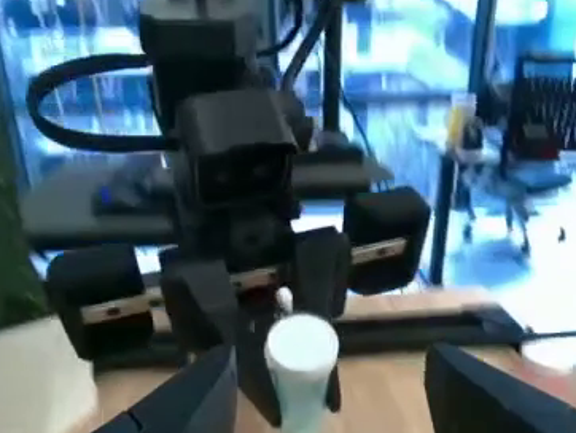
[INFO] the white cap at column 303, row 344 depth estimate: 18.6 centimetres
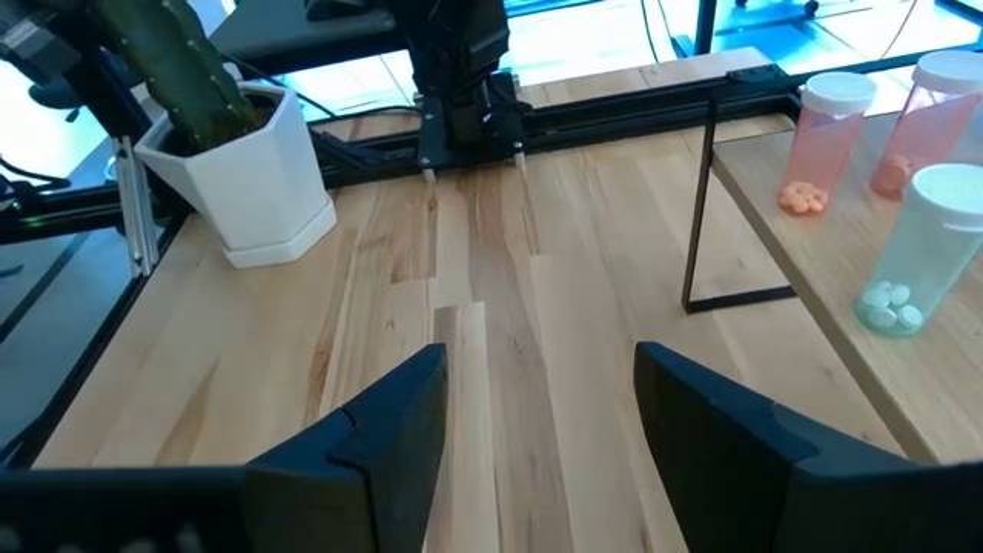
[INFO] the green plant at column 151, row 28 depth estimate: 36.3 centimetres
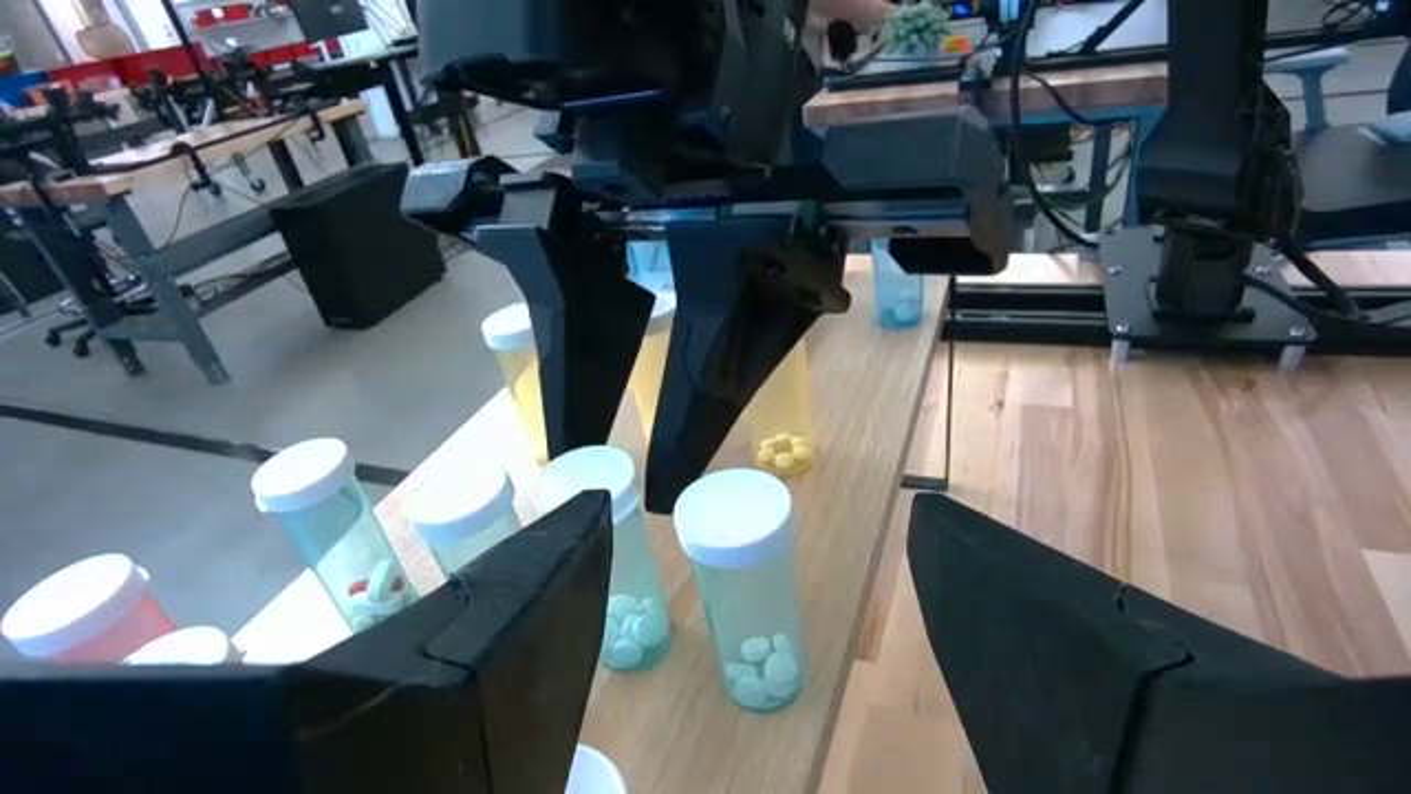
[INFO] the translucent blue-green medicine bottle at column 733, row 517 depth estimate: 15.5 centimetres
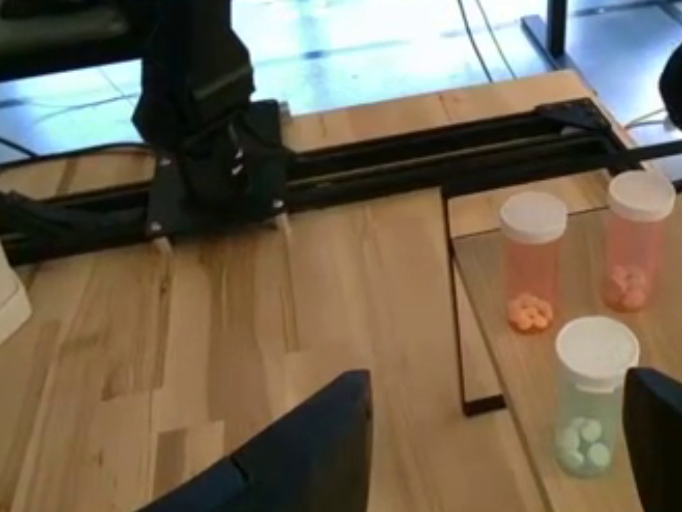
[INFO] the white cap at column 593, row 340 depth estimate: 21.5 centimetres
